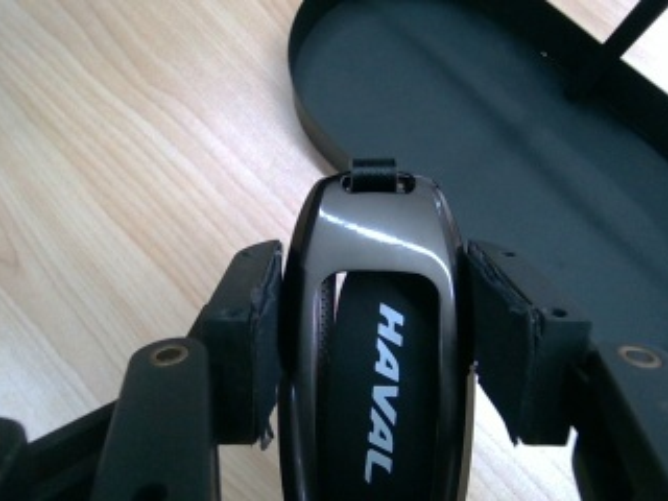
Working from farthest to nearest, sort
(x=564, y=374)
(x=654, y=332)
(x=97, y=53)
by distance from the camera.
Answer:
(x=97, y=53)
(x=654, y=332)
(x=564, y=374)

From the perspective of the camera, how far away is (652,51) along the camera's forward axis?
292 mm

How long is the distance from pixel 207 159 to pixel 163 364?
0.216m

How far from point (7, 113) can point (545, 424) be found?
0.322 meters

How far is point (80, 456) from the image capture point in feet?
0.203

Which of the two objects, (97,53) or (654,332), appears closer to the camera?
(654,332)

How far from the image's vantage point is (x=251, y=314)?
72 mm

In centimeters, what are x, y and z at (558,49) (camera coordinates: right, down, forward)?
(13.7, -12.4, 27.6)

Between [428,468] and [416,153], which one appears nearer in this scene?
[428,468]

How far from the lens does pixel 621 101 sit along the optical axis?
0.879ft

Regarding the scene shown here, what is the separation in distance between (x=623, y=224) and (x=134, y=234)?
27.7 centimetres

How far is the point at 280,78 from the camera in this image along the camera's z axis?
28.0 centimetres

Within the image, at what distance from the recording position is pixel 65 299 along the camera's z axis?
24.2 cm

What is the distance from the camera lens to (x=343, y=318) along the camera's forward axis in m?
0.086

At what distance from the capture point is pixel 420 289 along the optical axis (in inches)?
3.40

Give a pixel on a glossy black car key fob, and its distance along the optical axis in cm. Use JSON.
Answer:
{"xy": [374, 259], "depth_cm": 8.7}

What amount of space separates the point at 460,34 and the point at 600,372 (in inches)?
10.96

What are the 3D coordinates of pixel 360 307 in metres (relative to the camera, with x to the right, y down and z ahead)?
(0.005, 0.011, 0.086)
